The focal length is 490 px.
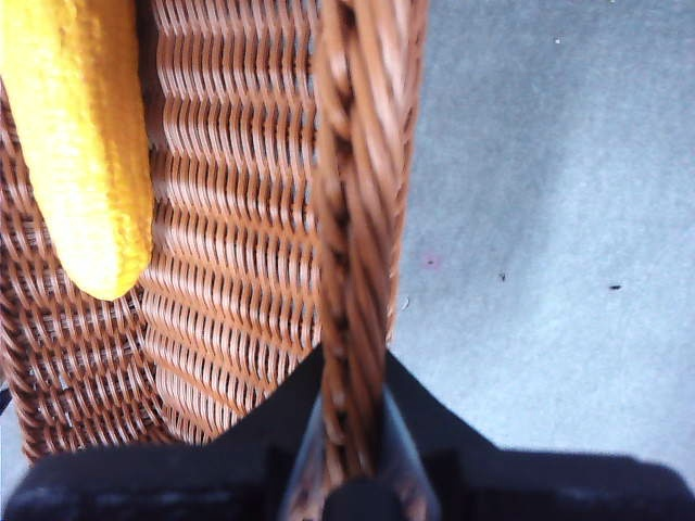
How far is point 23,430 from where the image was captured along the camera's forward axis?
0.728ft

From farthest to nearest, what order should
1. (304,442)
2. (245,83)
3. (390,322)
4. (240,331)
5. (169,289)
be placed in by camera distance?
(390,322), (169,289), (240,331), (245,83), (304,442)

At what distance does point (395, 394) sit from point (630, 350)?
0.708 feet

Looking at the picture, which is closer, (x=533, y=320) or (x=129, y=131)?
(x=129, y=131)

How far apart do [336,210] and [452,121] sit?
16.9 cm

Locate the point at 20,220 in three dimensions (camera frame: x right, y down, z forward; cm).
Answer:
(-14.8, -1.7, 21.6)

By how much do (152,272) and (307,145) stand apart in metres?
0.11

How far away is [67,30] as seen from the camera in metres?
0.17

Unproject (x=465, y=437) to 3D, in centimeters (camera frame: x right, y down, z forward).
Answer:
(1.9, 3.0, 8.3)

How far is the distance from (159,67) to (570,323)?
233 mm

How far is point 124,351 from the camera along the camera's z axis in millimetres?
242

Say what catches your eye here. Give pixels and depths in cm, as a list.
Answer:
- corn [78,140]: 18.0 cm

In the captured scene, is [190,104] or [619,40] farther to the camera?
[619,40]

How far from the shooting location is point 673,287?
249mm

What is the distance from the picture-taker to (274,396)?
0.317 ft

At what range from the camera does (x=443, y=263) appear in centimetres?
26.6

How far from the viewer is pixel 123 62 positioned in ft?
0.60

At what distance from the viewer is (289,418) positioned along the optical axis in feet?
0.29
